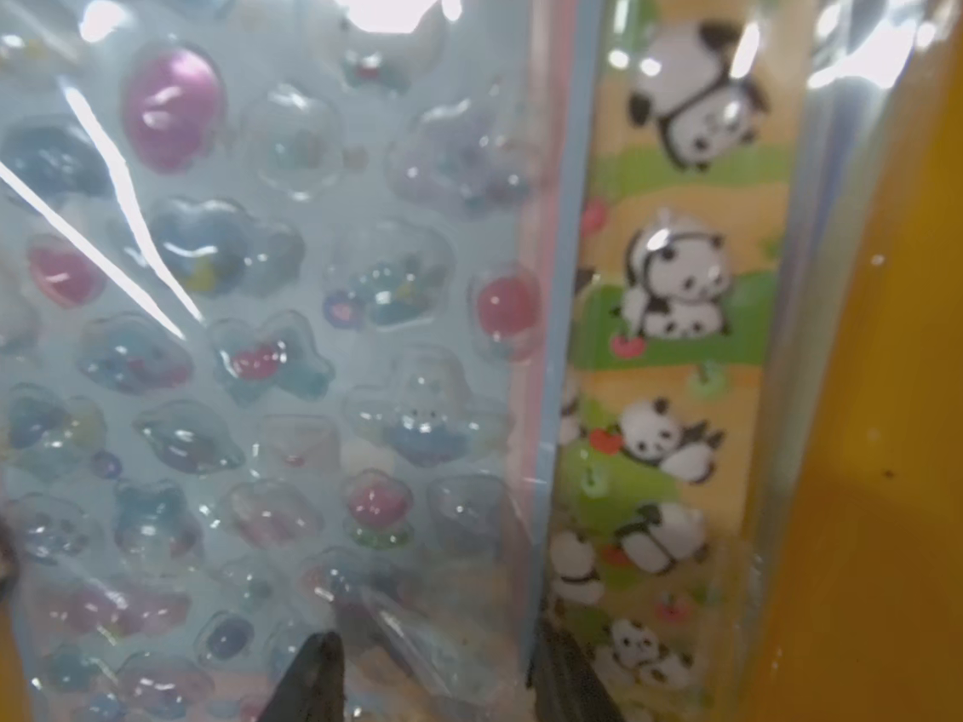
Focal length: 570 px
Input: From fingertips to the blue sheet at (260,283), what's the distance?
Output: The blue sheet at (260,283) lies roughly 6.3 cm from the fingertips.
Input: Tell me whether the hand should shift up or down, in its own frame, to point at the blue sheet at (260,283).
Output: In the gripper's own frame, the vertical direction toward the blue sheet at (260,283) is up.
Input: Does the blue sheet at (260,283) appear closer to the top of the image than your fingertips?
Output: Yes.
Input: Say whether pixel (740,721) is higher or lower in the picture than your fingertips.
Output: In the picture, pixel (740,721) appears lower than the fingertips.
